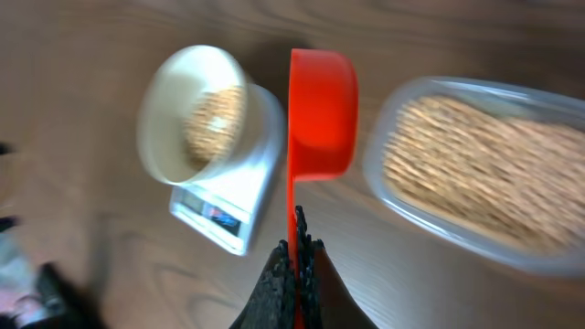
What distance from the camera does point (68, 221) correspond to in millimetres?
657

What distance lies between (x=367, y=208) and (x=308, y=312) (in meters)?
0.273

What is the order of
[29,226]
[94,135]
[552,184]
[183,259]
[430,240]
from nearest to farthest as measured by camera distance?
[552,184], [430,240], [183,259], [94,135], [29,226]

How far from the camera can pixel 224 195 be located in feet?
1.320

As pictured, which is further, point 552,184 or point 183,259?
point 183,259

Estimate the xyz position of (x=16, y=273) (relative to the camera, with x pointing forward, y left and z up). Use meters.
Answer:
(0.892, 0.826, -0.336)

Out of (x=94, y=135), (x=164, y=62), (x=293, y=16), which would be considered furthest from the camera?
(x=94, y=135)

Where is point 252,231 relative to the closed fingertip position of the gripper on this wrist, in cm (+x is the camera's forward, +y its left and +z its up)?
(30.0, 4.9, -5.7)

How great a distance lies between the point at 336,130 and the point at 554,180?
0.198 m

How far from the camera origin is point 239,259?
1.314 ft

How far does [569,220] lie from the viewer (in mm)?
199

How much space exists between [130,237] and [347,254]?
40.9 centimetres

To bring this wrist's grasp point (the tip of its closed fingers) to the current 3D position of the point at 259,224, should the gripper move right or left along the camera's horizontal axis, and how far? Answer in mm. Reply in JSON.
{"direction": "left", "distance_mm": 40}

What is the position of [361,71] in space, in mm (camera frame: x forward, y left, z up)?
(350, -85, 108)

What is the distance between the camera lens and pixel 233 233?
39.3 centimetres

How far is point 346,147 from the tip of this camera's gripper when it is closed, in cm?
4.9

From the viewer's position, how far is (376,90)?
0.337 m

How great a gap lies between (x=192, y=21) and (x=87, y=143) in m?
0.377

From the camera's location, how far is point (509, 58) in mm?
275

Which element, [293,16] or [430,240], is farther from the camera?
[293,16]

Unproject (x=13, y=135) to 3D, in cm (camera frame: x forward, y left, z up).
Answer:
(90.1, 84.7, 8.3)

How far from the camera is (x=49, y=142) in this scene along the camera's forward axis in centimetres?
76.8

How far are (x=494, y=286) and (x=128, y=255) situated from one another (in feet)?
1.788

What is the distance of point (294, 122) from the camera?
0.352 ft

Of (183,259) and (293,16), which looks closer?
(293,16)

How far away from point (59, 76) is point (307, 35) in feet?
2.499

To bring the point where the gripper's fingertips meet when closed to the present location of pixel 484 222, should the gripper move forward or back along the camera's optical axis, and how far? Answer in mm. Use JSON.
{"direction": "forward", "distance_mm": 131}
